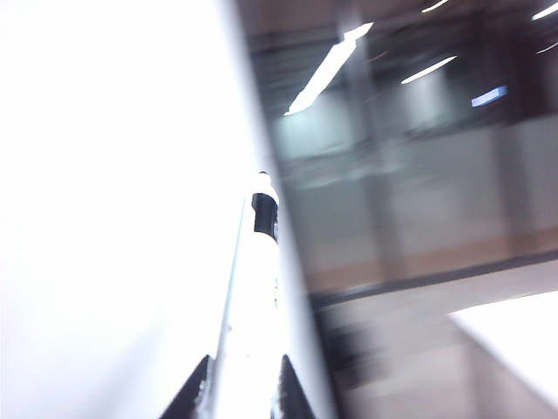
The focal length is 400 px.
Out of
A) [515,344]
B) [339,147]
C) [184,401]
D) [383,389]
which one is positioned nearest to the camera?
[184,401]

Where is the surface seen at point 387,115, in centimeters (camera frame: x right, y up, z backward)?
(80.6, 72.1, -309.4)

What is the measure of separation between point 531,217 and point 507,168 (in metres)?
0.468

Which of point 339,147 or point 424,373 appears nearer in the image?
point 424,373

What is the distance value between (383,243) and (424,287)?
0.493 metres

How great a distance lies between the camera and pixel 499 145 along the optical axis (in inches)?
125.74

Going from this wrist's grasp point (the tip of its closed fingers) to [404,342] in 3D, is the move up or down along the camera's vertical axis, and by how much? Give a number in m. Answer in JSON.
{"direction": "down", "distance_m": 0.793}

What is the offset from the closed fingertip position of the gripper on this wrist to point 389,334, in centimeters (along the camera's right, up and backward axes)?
(69.4, -78.5, -249.3)

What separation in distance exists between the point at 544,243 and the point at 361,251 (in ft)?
5.073

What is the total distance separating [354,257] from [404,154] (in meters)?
0.907

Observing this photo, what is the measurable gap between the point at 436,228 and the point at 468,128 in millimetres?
827

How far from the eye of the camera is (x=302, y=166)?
10.074 feet

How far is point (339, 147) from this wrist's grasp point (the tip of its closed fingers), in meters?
3.065

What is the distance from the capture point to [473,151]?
3184 mm

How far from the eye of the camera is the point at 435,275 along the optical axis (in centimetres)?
325.8

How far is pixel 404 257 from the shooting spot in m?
3.239

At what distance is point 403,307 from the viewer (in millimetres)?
2938

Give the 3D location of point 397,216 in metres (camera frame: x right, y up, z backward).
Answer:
(0.910, -0.070, -3.192)

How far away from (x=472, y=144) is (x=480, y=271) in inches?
40.59

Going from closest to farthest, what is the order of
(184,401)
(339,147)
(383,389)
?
(184,401), (383,389), (339,147)

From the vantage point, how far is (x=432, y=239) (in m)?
3.241

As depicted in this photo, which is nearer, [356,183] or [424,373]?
[424,373]

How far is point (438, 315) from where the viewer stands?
2.731 metres

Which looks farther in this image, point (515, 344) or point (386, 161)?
point (386, 161)

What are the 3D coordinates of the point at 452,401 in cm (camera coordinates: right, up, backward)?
(80.1, -91.4, -188.9)

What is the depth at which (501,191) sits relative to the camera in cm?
323.9
